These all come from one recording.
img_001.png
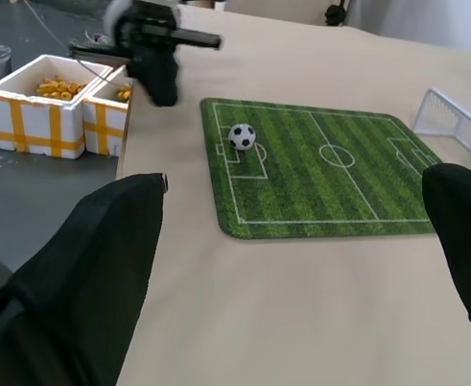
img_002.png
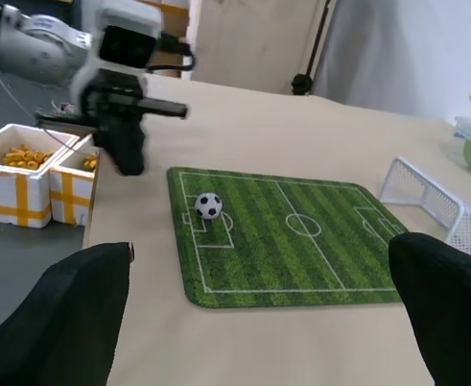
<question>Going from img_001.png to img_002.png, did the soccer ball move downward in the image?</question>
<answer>yes</answer>
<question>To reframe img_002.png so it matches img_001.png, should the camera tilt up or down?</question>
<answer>down</answer>
